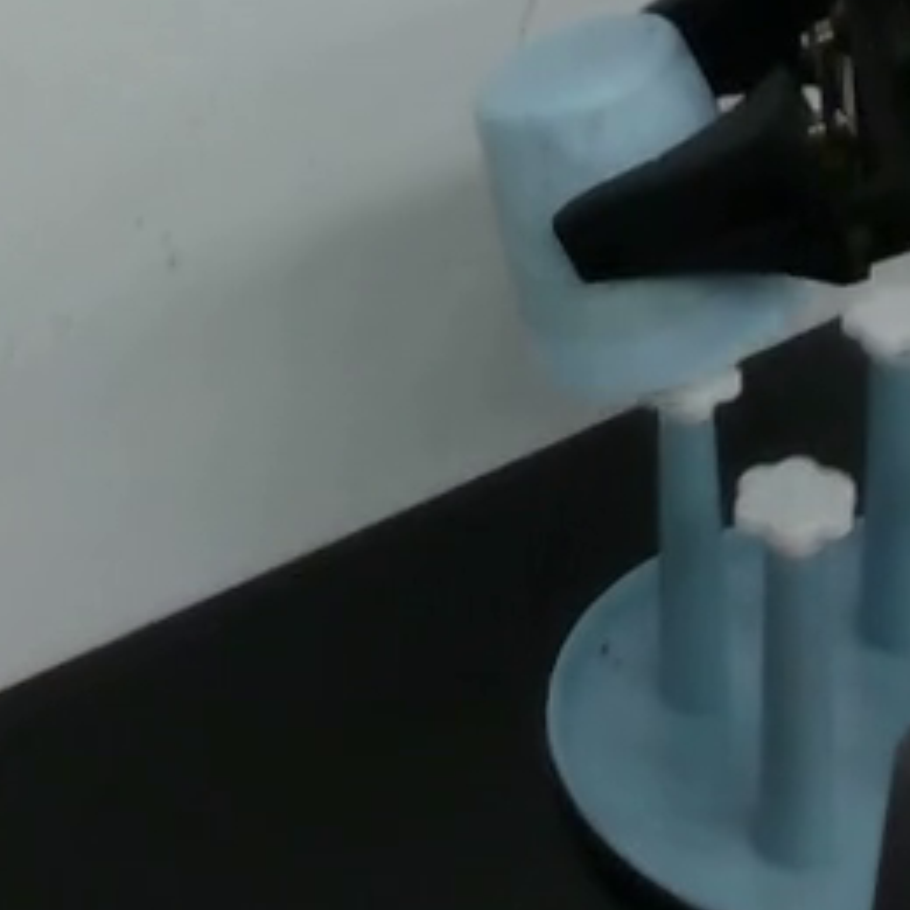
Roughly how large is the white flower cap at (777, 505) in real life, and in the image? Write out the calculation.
Real span ≈ 3.1 cm
Edges: (736, 505), (852, 505)
Apparent span = 852 − 736 = 116 px
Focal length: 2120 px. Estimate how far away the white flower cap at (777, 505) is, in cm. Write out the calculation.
Distance from the camera = focal length × real span ÷ apparent span = 2120 × 3.1 ÷ 116 = 56.7 cm
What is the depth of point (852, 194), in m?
0.481
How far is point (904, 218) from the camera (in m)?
0.482
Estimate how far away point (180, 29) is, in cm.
65.0
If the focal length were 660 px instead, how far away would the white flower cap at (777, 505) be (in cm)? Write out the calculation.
Distance from the camera = focal length × real span ÷ apparent span = 660 × 3.1 ÷ 116 = 17.6 cm
